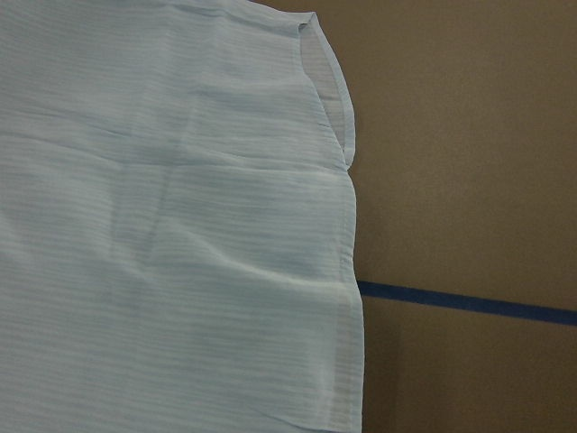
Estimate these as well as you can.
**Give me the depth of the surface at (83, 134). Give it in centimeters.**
Maybe 34.8 centimeters.

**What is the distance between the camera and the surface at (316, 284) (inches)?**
It's 11.4 inches away.

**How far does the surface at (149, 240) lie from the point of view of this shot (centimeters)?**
It's roughly 31.0 centimeters from the lens.

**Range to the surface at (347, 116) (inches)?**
Estimated at 13.5 inches.

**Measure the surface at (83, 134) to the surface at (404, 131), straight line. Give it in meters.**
Somewhere around 0.265 meters.

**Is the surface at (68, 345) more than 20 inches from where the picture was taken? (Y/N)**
N.

